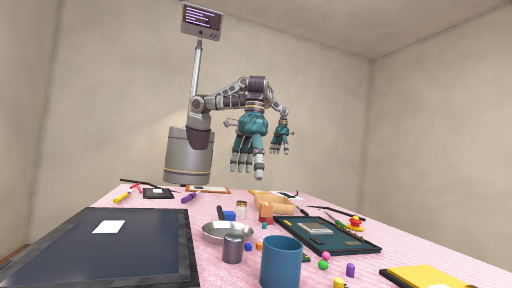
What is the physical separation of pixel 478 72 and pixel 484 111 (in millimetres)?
396

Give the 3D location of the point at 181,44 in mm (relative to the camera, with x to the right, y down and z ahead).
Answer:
(-833, -1113, 2491)

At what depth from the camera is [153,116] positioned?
2.40 m

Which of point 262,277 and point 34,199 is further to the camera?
point 34,199

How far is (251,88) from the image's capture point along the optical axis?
891 mm

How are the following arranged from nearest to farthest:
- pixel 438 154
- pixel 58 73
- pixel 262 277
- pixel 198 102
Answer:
pixel 262 277, pixel 198 102, pixel 58 73, pixel 438 154

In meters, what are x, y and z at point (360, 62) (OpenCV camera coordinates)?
(1.568, -1.223, 3.342)

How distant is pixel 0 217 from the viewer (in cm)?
170.3

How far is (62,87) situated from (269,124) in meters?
2.17

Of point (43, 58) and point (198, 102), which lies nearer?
point (198, 102)

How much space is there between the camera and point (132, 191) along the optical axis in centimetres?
115.3

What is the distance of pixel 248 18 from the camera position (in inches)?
105.42

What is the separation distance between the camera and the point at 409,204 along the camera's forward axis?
262.9cm

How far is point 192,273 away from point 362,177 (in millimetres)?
3341

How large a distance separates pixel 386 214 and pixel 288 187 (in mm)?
1312

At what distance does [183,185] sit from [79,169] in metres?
1.29

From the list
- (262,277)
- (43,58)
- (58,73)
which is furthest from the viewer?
(58,73)

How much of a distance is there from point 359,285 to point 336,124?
113.56 inches

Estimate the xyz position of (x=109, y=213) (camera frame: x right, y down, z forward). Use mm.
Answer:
(-514, 244, 781)

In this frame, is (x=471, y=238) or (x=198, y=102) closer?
(x=198, y=102)

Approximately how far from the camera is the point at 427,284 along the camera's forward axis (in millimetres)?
521

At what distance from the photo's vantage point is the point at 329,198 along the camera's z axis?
3.15m

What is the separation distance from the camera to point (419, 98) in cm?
266.1
